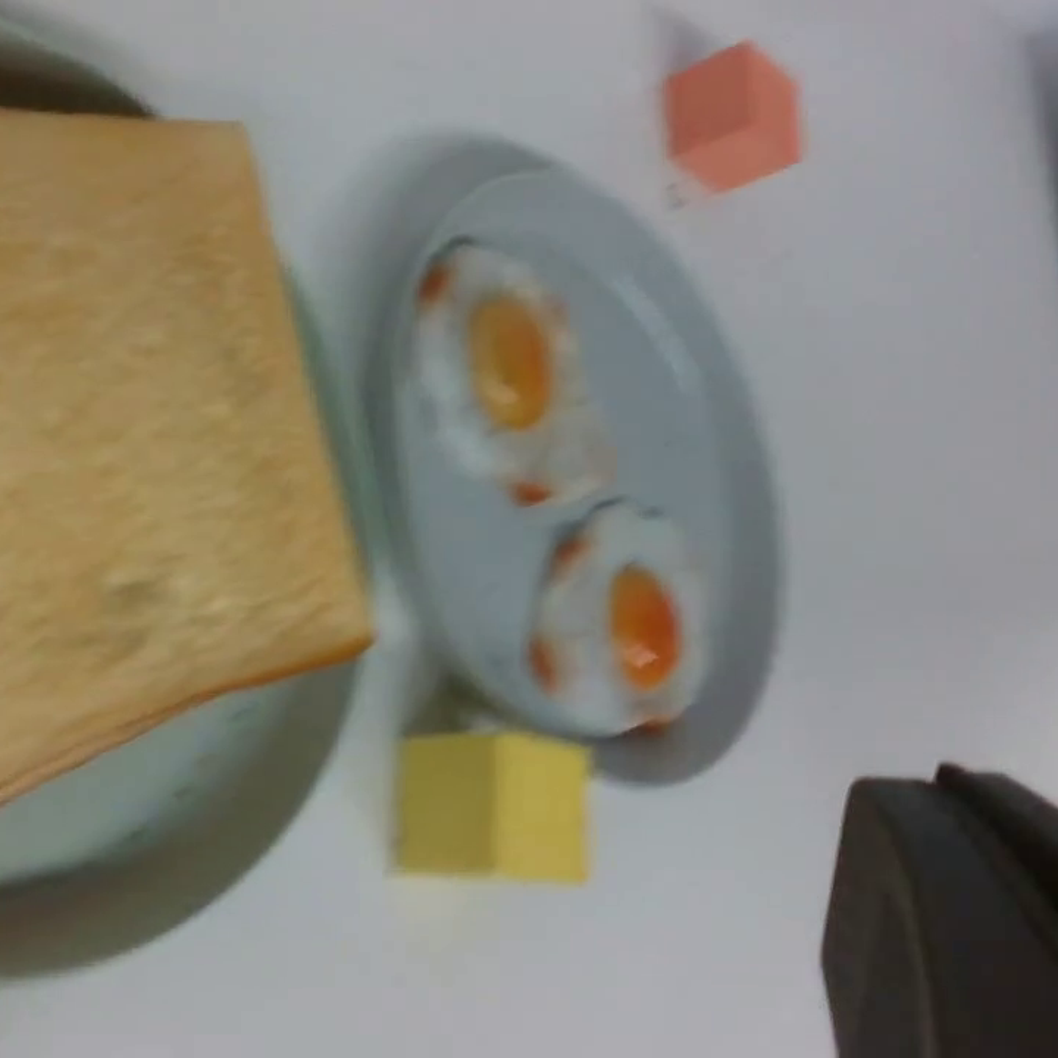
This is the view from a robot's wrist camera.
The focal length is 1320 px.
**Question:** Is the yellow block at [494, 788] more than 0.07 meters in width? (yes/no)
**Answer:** No

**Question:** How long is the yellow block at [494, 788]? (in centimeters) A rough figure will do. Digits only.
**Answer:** 5

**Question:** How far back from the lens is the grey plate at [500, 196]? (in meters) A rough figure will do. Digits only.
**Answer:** 0.39

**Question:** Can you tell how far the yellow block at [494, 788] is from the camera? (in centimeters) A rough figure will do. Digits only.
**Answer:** 31

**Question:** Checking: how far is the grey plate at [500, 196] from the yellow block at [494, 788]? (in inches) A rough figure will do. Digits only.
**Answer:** 7

